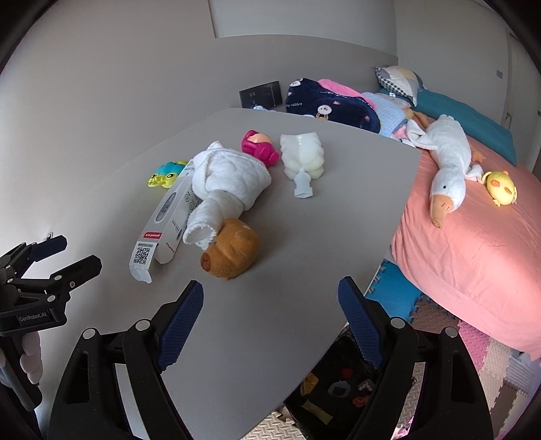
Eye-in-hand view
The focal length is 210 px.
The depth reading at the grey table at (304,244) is 17.3 centimeters.
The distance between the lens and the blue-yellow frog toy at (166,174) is 23.8 centimeters.
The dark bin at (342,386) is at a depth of 56.5 centimeters.
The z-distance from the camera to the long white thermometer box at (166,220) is 17.7 centimeters.
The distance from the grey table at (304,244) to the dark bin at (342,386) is 73.0 centimeters.
